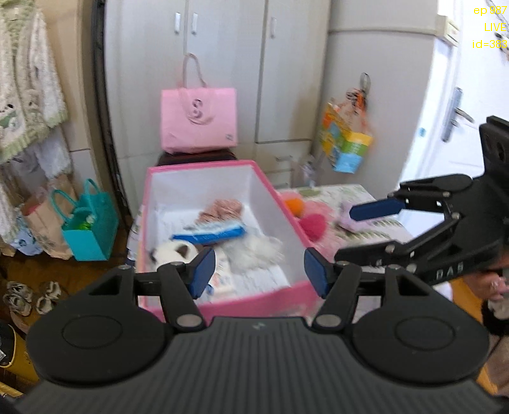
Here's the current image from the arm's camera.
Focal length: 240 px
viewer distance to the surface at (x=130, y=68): 77.9 centimeters
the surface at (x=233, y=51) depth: 89.4 centimeters
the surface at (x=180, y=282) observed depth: 8.6 centimeters
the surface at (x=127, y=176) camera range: 104.4 centimeters
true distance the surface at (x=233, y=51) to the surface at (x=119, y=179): 82.7 centimeters
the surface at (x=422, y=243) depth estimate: 12.8 centimeters
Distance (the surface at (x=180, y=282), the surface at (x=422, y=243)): 14.6 centimeters
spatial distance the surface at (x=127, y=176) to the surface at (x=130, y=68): 52.1 centimeters
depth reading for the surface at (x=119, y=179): 107.1 centimeters
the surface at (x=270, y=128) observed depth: 118.5 centimeters
